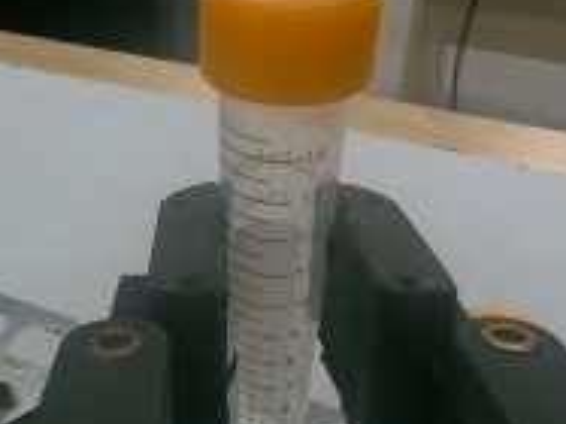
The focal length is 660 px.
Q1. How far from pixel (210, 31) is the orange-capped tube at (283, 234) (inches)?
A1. They're about 1 in apart.

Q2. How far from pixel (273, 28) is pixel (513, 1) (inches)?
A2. They're about 61 in apart.

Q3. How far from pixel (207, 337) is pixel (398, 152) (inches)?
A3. They're about 15 in apart.

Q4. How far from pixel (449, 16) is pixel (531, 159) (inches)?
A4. They're about 46 in apart.

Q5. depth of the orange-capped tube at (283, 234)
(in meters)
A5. It's roughly 0.09 m from the lens.

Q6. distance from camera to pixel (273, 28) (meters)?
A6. It's roughly 0.07 m from the lens.

